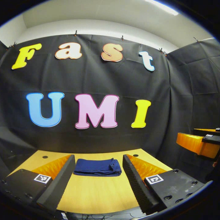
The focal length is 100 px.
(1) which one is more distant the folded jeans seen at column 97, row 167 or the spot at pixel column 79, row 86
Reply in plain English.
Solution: For the folded jeans seen at column 97, row 167 versus the spot at pixel column 79, row 86, the deeper object is the spot at pixel column 79, row 86.
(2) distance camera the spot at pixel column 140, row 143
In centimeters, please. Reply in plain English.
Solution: Along the camera's viewing axis, the spot at pixel column 140, row 143 is 102.5 centimeters out.
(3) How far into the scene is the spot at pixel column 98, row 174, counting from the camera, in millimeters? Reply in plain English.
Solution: The spot at pixel column 98, row 174 lies at roughly 544 millimeters from the camera.
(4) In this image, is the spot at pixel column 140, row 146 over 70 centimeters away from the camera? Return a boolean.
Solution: true
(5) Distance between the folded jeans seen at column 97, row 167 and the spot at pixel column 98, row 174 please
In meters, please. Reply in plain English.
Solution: A string stretched from the folded jeans seen at column 97, row 167 to the spot at pixel column 98, row 174 would measure 0.095 meters.
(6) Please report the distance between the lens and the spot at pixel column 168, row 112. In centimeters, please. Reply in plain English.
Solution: The range from the camera to the spot at pixel column 168, row 112 is 108.1 centimeters.
